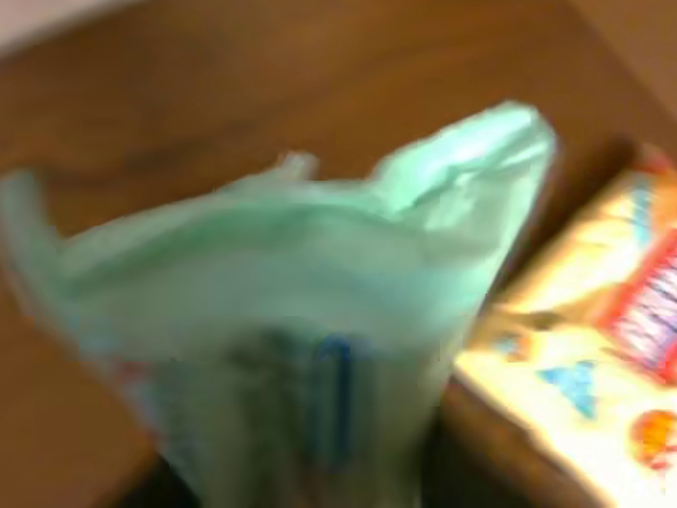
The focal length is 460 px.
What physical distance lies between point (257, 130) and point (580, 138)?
22.2cm

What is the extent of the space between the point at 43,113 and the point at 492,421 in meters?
0.282

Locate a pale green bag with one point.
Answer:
[275,325]

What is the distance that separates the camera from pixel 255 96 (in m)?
0.261

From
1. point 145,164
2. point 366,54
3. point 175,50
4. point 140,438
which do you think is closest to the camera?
point 140,438

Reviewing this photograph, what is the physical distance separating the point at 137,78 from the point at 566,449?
29.6 cm

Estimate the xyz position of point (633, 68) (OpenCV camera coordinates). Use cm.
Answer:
(22.1, -14.0, 36.0)

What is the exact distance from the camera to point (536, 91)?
12.84 inches

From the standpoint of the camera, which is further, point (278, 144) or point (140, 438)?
point (278, 144)

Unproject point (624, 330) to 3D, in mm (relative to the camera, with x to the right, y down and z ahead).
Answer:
(148, 40, 250)

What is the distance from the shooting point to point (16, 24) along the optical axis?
0.228 metres

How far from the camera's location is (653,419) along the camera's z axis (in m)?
0.243

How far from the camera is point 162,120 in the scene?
0.241 m

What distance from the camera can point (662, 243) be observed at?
0.267m

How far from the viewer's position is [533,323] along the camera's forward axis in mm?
245

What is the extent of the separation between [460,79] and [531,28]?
3.25 inches

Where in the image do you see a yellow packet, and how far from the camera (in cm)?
[643,325], 25.3 cm

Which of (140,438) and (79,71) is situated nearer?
(140,438)

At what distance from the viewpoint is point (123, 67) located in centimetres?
24.2
